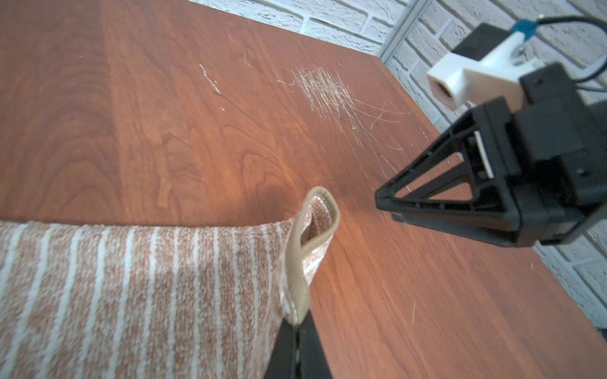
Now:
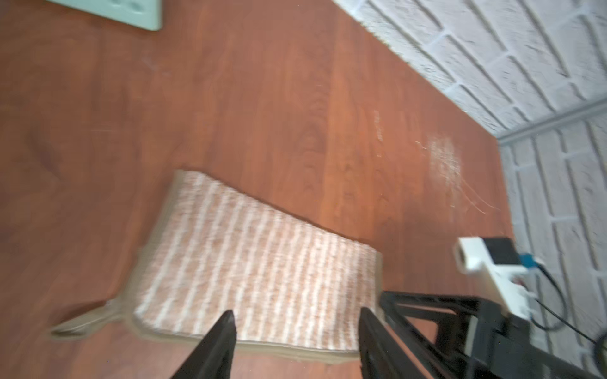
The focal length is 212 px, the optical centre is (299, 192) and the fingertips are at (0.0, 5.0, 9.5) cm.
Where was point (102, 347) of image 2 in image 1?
out of view
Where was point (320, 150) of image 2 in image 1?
[101, 132]
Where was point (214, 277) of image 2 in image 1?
out of view
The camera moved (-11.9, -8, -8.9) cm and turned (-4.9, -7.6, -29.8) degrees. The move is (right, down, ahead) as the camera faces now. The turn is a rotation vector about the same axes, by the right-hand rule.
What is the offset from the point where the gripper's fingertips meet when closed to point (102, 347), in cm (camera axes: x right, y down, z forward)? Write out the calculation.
In image 1: out of view, so can't triangulate
Estimated depth ≈ 14.5 cm
Right of the camera ≈ -13.5 cm
Down from the camera ≈ 9.9 cm
From the fingertips = (right, down, depth) − fingertips = (-13.5, 9.9, 14.5) − (0.0, 5.0, 9.5) = (-13.5, 4.9, 5.0) cm
Between the fingers? no
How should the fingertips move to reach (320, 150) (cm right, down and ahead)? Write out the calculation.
In image 1: (101, 132)
Lens distortion: small
Corrected for the turn = (101, 132) rotated by (4.9, 7.6, 29.8) degrees = (195, 39)
Disparity in x = 195 − 320 = -125 px
Pixels from centre = 195 − 299 = -104 px
Depth = (focal length × move right − pixels from centre × move ahead) / disparity = (212 × (-11.9) − (-104) × (-8.9)) / (-125) = (-2522.8 − 925.6) / (-125) = -3448.4 / (-125) = 27.6 cm
Right of the camera ≈ 2.7 cm
Down from the camera ≈ -5.2 cm
From the fingertips = (right, down, depth) − fingertips = (2.7, -5.2, 27.6) − (0.0, 5.0, 9.5) = (2.7, -10.2, 18.1) cm
Between the fingers? no
